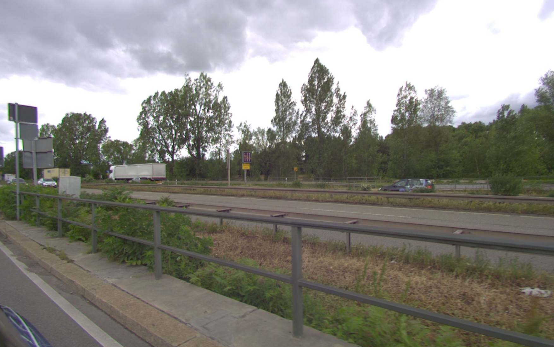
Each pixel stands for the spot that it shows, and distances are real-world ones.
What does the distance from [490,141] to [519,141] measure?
804 centimetres

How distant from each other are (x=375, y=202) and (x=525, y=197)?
6.74 m

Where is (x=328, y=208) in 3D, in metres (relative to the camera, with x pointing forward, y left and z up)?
(17.04, -2.81, -1.83)

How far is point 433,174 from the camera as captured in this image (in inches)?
1682

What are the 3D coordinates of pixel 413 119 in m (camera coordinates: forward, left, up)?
(45.15, -19.58, 7.58)

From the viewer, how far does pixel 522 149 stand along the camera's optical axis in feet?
119

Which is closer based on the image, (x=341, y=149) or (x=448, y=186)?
(x=448, y=186)

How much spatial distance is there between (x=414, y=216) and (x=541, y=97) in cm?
3320

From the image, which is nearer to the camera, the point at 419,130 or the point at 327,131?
the point at 419,130

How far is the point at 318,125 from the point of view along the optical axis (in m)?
52.4

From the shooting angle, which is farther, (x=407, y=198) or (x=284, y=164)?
(x=284, y=164)

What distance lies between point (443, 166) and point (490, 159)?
5.34 m

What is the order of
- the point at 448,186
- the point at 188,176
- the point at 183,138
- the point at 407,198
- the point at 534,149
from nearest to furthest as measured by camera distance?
the point at 407,198 → the point at 448,186 → the point at 534,149 → the point at 183,138 → the point at 188,176

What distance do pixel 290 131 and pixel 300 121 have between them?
6644 mm

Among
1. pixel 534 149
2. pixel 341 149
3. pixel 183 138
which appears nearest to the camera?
pixel 534 149

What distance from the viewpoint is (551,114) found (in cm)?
3414

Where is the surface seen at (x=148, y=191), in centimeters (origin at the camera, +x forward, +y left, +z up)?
(3369, 1372, -182)

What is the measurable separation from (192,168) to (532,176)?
61.9 m

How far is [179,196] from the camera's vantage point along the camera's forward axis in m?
28.1

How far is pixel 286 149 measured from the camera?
179 ft

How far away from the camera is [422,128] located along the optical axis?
4487 cm

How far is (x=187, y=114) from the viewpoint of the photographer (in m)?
62.5

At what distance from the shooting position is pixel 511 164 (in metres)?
37.1
